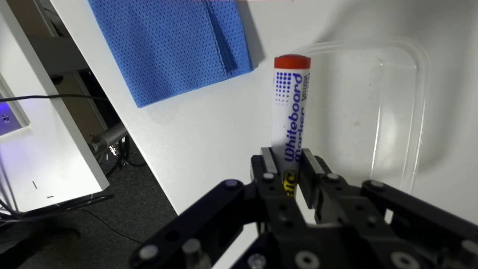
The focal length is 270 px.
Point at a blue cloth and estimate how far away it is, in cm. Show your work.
Position in the image: (172, 49)
Edge pixels: (112, 54), (239, 13)
Size in the image = sqrt((239 - 112)^2 + (54 - 13)^2) = 133 px
Actual size: about 12.9 cm
Depth = focal length * actual size / size in the image = 270 * 12.9 / 133 = 26.2 cm
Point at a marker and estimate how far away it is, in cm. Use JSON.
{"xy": [289, 111], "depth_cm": 14.9}
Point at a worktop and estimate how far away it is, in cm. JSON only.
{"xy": [216, 127], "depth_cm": 29.8}
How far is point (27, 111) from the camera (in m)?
0.51
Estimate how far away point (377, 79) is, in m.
0.26
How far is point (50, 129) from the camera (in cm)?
51.4
